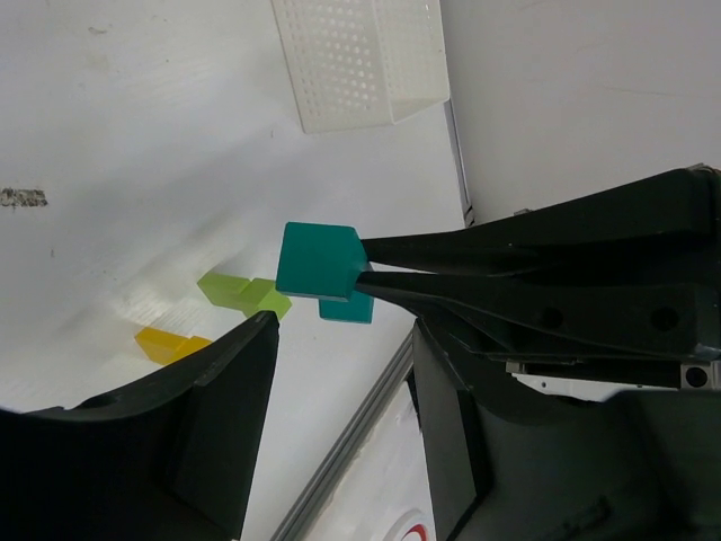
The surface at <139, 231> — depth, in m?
The camera is 0.306 m from the surface at <139, 231>.
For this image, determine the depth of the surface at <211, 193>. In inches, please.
It's roughly 13.8 in from the lens.
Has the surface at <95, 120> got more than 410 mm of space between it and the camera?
nope
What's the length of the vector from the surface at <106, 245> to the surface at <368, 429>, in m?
That's roughly 0.398 m.
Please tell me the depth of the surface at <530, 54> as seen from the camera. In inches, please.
Close to 25.3 in.
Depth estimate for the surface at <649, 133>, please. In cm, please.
I'd estimate 62.4 cm.
